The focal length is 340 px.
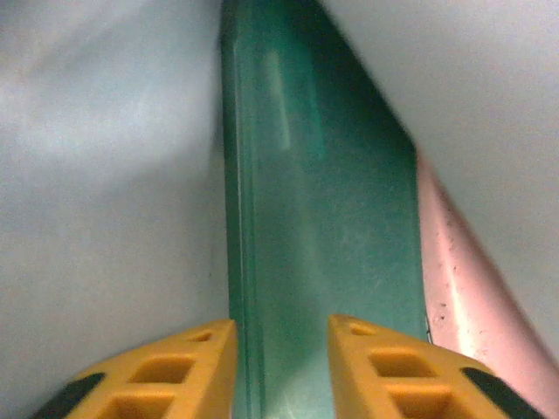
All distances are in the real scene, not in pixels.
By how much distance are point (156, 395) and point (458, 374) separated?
54 mm

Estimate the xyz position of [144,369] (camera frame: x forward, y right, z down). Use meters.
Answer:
(0.070, -0.027, 0.033)

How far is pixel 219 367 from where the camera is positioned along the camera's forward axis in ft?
0.235

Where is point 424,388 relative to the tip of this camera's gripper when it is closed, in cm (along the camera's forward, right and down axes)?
(-3.4, 2.4, -0.4)

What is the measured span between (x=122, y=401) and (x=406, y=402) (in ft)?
0.164

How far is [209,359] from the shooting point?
0.070 metres

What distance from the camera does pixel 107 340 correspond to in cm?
7.2

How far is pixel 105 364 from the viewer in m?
0.068

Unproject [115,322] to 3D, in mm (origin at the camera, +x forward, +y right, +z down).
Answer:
(73, -35, 24)

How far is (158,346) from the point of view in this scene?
75 millimetres

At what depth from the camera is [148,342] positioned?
0.078 m

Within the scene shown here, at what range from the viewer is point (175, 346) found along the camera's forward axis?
0.245 feet

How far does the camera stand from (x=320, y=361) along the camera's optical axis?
11.3cm

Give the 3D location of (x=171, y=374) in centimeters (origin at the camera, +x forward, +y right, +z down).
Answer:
(7.3, -2.3, 3.6)

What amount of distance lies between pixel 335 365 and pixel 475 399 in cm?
3.2

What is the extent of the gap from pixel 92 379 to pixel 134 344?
0.51 inches

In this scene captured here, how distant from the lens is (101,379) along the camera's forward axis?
63mm

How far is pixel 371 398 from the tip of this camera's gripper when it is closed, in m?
0.040
